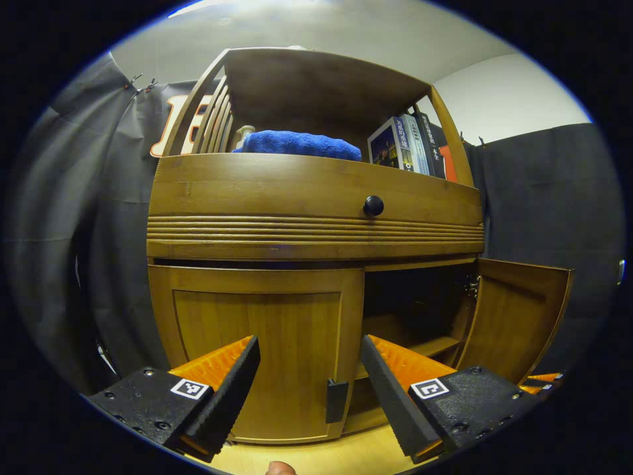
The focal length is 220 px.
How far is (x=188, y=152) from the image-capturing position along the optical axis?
1.770ft

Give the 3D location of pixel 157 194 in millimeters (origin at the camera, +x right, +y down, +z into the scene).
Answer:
(-185, -57, 191)

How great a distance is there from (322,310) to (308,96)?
62.4cm

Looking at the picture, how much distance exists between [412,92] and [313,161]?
49.4 centimetres

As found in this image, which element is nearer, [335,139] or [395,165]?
[335,139]

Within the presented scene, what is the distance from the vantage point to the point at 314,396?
0.24 meters

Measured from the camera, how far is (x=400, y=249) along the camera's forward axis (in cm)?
25.1

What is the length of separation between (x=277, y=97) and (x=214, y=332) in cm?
66.7

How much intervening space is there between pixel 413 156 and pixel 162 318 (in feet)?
1.89

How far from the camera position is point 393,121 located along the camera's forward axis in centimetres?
44.2

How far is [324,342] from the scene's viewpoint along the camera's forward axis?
245 millimetres

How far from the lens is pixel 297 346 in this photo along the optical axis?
0.23m

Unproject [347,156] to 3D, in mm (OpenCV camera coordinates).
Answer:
(46, -136, 286)

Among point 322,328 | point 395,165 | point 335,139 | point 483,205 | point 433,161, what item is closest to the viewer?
point 322,328

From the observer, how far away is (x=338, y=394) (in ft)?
0.79

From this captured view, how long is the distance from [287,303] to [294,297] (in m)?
0.01

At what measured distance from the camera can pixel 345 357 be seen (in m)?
0.25

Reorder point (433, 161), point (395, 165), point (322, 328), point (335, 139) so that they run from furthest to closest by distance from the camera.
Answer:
point (395, 165), point (433, 161), point (335, 139), point (322, 328)

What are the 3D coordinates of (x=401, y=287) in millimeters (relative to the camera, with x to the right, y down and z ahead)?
(246, 165, 562)

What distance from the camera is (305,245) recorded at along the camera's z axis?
225 mm

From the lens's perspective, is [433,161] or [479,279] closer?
[479,279]

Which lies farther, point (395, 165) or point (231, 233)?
point (395, 165)

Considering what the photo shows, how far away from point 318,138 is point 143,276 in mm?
629
